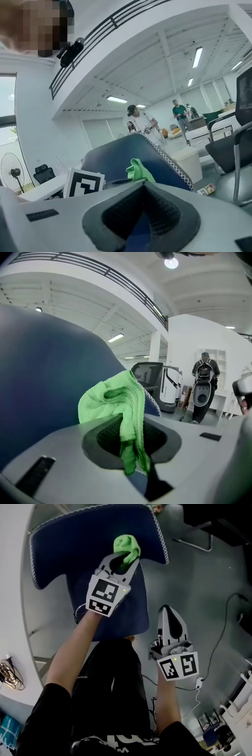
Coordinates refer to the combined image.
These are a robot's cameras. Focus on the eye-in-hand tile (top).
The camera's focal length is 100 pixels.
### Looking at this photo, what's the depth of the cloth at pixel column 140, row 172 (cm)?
Roughly 24.7 centimeters

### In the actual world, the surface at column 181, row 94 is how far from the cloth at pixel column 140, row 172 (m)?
Roughly 6.452 meters

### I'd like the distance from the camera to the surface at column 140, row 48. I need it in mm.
Roughly 1997 millimeters

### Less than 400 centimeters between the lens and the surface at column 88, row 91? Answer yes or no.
Yes

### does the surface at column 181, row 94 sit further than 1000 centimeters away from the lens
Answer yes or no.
No

